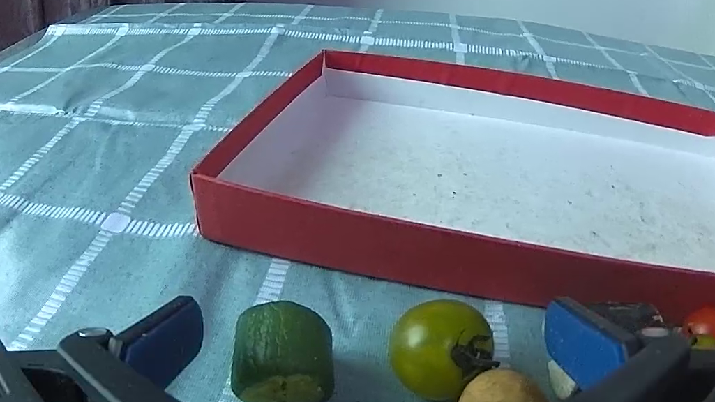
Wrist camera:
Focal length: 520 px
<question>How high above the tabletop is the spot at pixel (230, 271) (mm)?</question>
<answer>0 mm.</answer>
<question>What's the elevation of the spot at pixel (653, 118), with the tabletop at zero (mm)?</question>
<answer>21 mm.</answer>
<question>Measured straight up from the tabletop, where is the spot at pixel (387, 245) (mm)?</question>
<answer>21 mm.</answer>
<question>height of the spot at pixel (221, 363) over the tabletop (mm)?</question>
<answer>0 mm.</answer>
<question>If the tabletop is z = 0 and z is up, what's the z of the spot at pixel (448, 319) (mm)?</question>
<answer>29 mm.</answer>
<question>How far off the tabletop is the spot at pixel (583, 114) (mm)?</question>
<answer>15 mm.</answer>
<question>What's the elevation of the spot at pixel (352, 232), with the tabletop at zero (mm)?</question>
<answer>24 mm.</answer>
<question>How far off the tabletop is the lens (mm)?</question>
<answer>148 mm.</answer>
